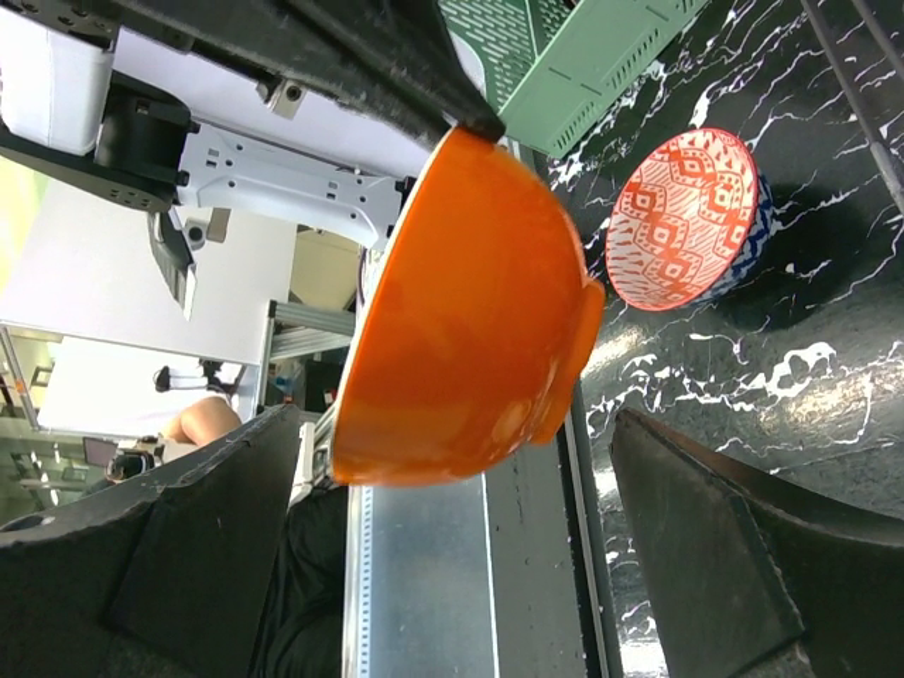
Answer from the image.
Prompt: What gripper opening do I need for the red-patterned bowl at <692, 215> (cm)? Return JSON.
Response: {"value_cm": 11.6}

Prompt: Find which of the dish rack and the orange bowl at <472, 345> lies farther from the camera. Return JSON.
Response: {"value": "dish rack"}

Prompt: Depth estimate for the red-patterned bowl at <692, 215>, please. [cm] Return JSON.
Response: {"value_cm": 38.9}

